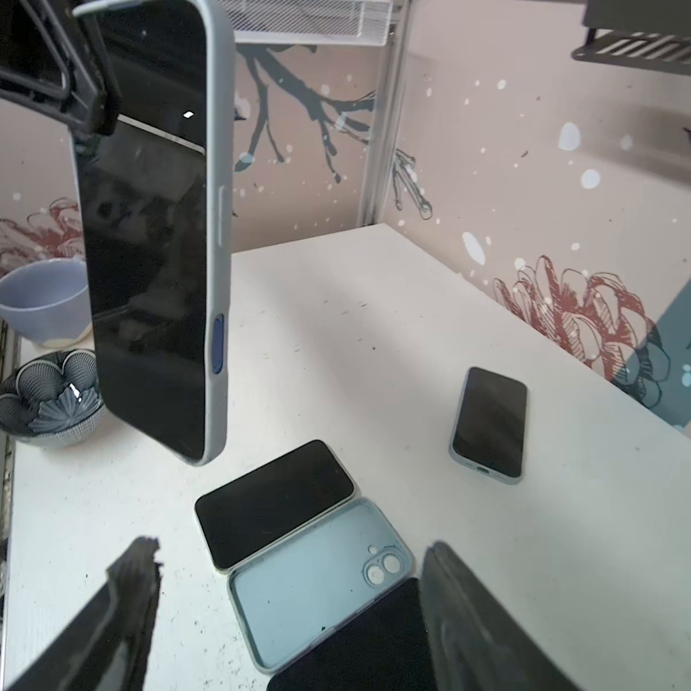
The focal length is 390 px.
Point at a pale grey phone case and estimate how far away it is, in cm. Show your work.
Pixel: (303, 586)
Endpoints: (241, 628), (396, 532)
Size in pixels = √((396 − 241)² + (628 − 532)²) = 182 px
True size ≈ 15.3 cm
Depth = focal length × true size / size in pixels = 390 × 15.3 / 182 = 32.8 cm
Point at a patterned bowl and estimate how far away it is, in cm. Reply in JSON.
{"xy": [49, 411], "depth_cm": 42.6}
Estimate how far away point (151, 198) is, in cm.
13.3
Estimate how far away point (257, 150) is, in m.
0.725
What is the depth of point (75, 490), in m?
0.381
